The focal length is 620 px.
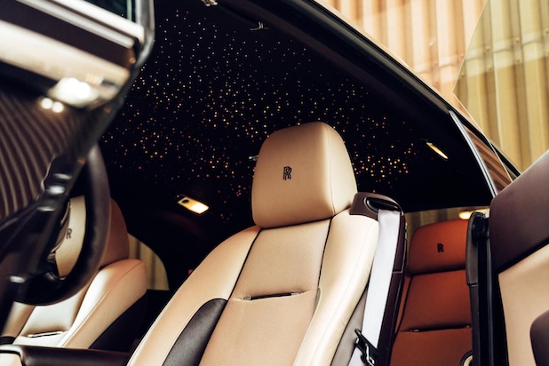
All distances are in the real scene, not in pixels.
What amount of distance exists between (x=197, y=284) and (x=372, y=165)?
2.65 feet

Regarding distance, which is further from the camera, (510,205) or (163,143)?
(163,143)

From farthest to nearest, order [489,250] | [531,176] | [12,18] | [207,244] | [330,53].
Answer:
[207,244] > [330,53] > [489,250] > [531,176] > [12,18]

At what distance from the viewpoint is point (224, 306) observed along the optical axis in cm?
183

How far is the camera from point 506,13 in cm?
146

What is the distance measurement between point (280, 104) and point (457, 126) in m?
0.58

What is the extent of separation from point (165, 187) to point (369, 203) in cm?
115

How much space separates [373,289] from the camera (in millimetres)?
1569

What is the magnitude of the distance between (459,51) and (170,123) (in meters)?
1.64

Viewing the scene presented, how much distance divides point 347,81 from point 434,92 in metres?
0.25

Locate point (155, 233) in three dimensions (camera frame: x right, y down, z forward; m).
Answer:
(-0.56, 0.24, 2.92)

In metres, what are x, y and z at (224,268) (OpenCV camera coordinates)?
(-0.16, 0.27, 1.91)

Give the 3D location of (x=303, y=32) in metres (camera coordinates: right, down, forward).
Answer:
(0.07, -0.36, 1.48)

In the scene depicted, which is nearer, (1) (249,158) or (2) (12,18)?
(2) (12,18)

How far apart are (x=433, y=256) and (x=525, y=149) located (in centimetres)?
89

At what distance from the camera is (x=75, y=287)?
0.78 meters

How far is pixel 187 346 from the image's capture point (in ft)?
5.65

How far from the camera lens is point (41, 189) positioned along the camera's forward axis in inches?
22.7

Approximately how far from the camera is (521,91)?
1518 millimetres

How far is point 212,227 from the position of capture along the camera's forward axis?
2809mm

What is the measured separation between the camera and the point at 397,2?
3.42m

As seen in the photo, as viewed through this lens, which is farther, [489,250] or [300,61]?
[300,61]

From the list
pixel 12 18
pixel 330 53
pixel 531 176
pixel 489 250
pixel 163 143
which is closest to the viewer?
pixel 12 18
